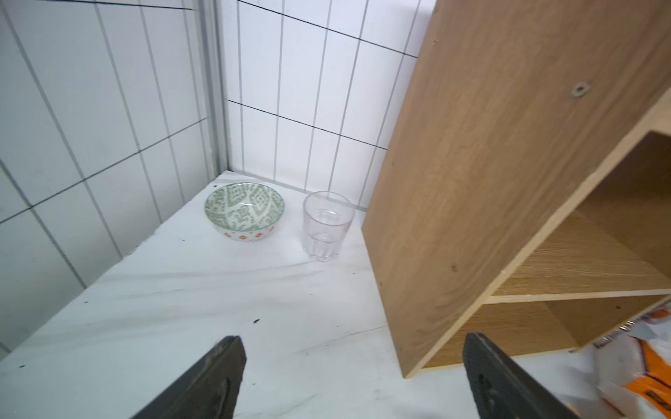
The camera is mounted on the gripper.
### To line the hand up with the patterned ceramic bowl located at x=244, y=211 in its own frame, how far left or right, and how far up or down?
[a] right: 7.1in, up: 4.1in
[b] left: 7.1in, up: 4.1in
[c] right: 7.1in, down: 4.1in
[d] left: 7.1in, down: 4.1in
d

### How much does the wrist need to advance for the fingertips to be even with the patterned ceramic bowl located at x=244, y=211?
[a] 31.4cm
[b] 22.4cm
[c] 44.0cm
a

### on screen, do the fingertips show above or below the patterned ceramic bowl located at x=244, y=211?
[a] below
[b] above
a

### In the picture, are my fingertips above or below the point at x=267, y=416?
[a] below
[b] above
b

